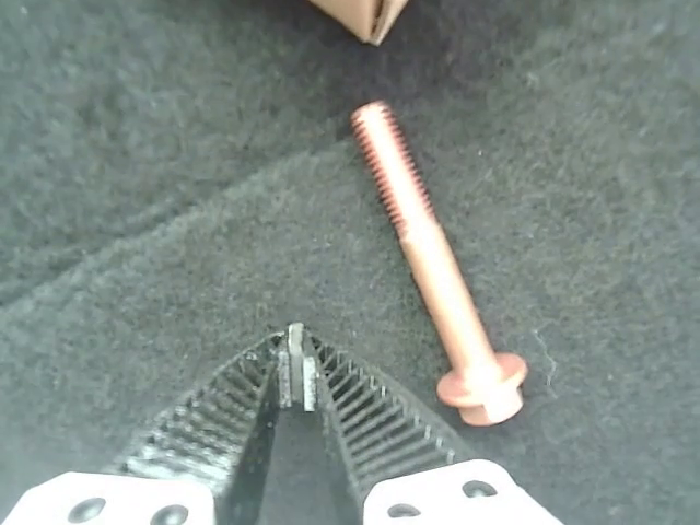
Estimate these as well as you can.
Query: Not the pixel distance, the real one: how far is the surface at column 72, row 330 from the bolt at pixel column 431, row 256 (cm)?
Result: About 11.7 cm, straight-line.
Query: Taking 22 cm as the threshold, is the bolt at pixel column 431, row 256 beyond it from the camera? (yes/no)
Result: No
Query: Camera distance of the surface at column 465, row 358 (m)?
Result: Close to 0.150 m.
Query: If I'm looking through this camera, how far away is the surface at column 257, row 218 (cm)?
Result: 15.5 cm or so.
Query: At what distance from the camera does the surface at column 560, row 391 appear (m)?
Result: 0.164 m, roughly.
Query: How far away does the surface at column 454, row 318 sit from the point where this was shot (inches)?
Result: Estimated at 5.9 in.
